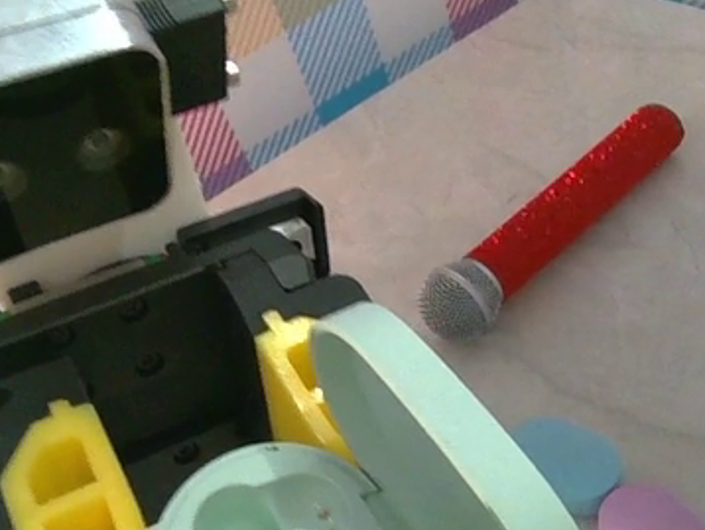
Camera-to-spot at pixel (302, 32) range? Answer: 754 millimeters.
How far is the spot at pixel (595, 152) to the spot at pixel (128, 158)? Answer: 463 millimeters.
Tell me the distance from the viewpoint to the spot at pixel (134, 330). Answer: 159 millimeters.
which one closer to camera, the spot at pixel (544, 430) or the spot at pixel (128, 158)? Answer: The spot at pixel (128, 158).
